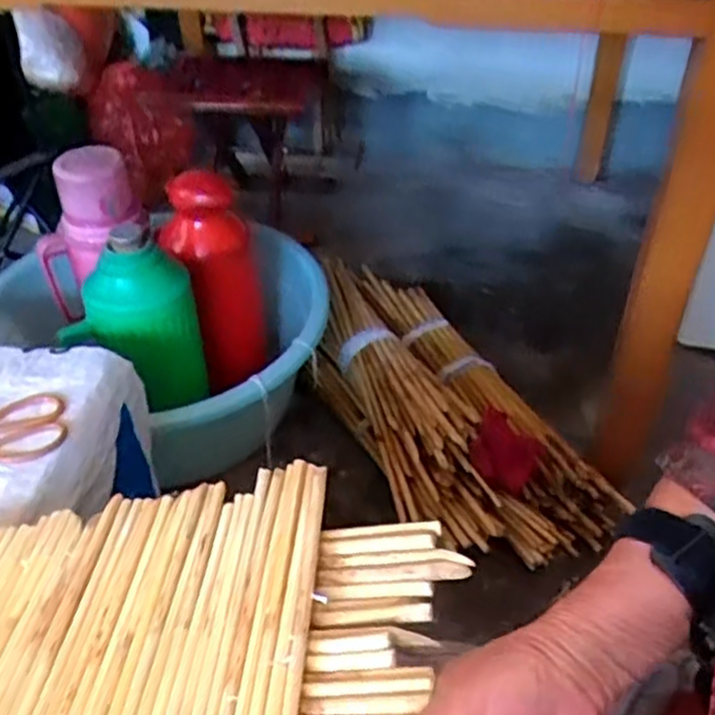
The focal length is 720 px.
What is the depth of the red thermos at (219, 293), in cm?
102.9
